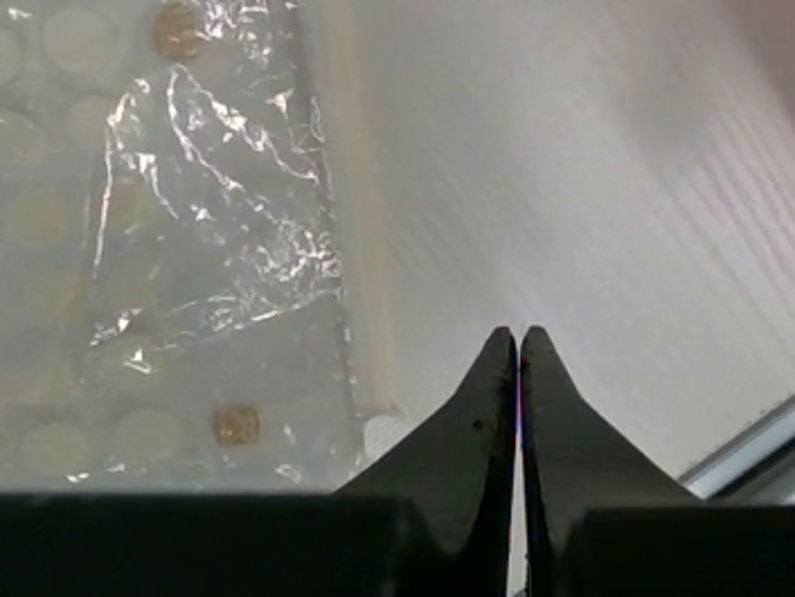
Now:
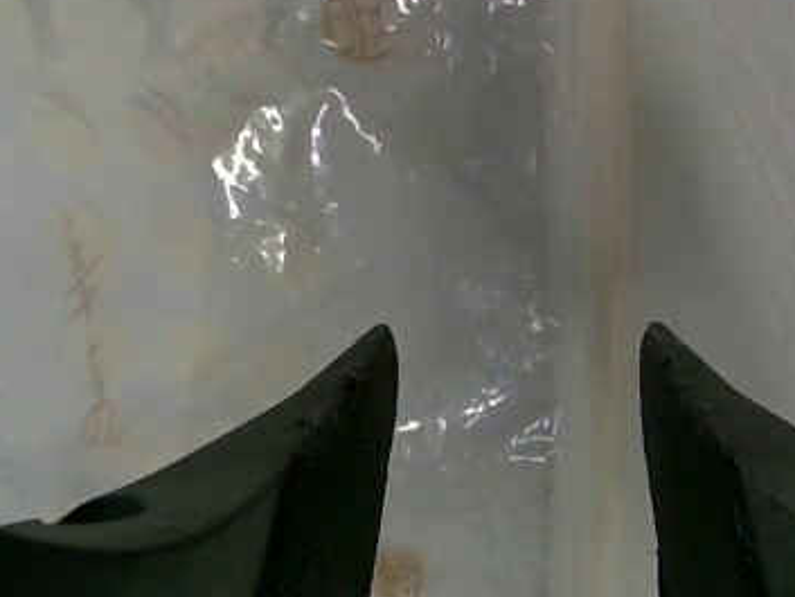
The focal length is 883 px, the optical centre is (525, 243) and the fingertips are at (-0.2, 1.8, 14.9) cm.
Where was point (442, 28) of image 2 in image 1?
[237, 30]
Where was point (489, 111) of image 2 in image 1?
[276, 75]
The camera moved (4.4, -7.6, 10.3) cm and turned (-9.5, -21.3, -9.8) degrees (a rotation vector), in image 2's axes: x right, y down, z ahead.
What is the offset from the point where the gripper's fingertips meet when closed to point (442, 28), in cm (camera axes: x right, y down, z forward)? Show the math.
Match in image 1: (237, 30)
Lens distortion: small
With the camera's turn undone = (237, 30) rotated by (9.5, 21.3, 9.8) degrees = (621, -140)
Shift in x = 621 − 442 = 179 px
Pixels from centre = 621 − 525 = 96 px
Depth = (focal length × move right − pixels from centre × move ahead) ÷ shift = (883 × 4.4 − 96 × 10.3) ÷ 179 = (3885.2 − 988.8) ÷ 179 = 2896.4 ÷ 179 = 16.2 cm
Right of the camera = (x − centre x) × depth ÷ focal length = (442 − 525) × 16.2 ÷ 883 = -1.5 cm
Down from the camera = (y − centre y) × depth ÷ focal length = (28 − 243) × 16.2 ÷ 883 = -3.9 cm
From the fingertips = (right, down, depth) − fingertips = (-1.5, -3.9, 16.2) − (-0.2, 1.8, 14.9) = (-1.3, -5.7, 1.3) cm
If I closed now, would that point be between the fingertips? no
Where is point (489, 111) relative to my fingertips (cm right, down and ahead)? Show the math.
Match in image 1: (276, 75)
Lens distortion: small
With the camera's turn undone = (276, 75) rotated by (9.5, 21.3, 9.8) degrees = (652, -90)
Shift in y = -90 − 111 = -201 px
Pixels from centre = -90 − 243 = -333 px
Depth = (focal length × move down − pixels from centre × move ahead) ÷ shift = (883 × (-7.6) − (-333) × 10.3) ÷ (-201) = (-6710.8 − (-3429.9)) ÷ (-201) = -3280.9 ÷ (-201) = 16.3 cm
Right of the camera = (x − centre x) × depth ÷ focal length = (489 − 525) × 16.3 ÷ 883 = -0.7 cm
Down from the camera = (y − centre y) × depth ÷ focal length = (111 − 243) × 16.3 ÷ 883 = -2.4 cm
From the fingertips = (right, down, depth) − fingertips = (-0.7, -2.4, 16.3) − (-0.2, 1.8, 14.9) = (-0.5, -4.2, 1.4) cm
If I closed now, would that point be between the fingertips? no
